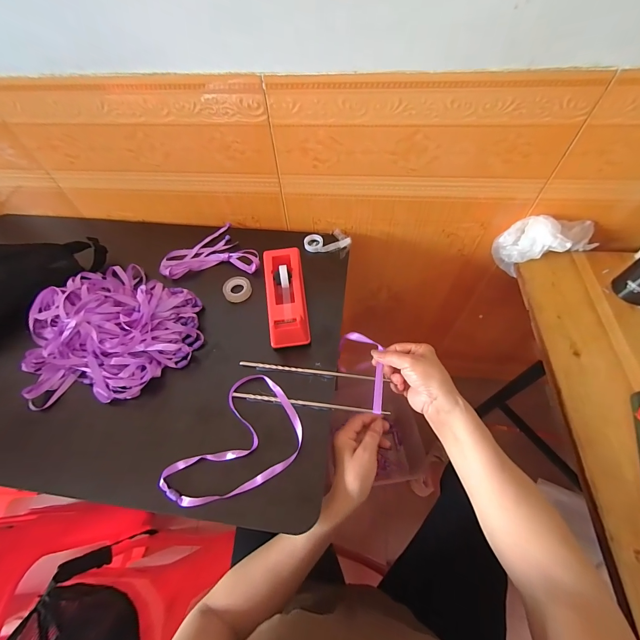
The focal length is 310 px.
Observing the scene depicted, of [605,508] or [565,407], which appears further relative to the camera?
[565,407]

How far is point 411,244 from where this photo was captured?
0.667 metres

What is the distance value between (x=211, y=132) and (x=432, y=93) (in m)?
0.337

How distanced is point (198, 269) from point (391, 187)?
39.0cm

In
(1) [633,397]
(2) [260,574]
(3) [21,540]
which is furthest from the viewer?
(3) [21,540]

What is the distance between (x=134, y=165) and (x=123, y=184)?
0.089m

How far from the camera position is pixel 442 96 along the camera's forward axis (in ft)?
1.396

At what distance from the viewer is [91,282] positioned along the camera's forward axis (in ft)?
1.768

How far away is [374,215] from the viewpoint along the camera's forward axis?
0.606 m

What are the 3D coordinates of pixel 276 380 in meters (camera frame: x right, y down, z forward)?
(-0.065, 0.090, 0.456)

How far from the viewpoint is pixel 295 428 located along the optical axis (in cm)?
41.0

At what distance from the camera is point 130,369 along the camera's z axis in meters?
0.449

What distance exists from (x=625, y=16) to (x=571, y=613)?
63.1 cm

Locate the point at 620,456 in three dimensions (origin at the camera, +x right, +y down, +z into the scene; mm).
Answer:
(396, 180, 406)

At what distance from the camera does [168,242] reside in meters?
0.736

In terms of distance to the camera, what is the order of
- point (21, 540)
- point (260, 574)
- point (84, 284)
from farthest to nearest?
point (21, 540) → point (84, 284) → point (260, 574)

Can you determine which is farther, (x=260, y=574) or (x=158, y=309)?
(x=158, y=309)

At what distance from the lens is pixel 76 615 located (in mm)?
509

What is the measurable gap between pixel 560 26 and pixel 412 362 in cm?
43.3

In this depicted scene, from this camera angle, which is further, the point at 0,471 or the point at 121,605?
the point at 121,605

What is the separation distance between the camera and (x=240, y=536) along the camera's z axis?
566 millimetres

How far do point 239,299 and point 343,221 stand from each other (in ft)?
0.852

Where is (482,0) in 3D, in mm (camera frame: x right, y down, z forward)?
(188, -370, 357)
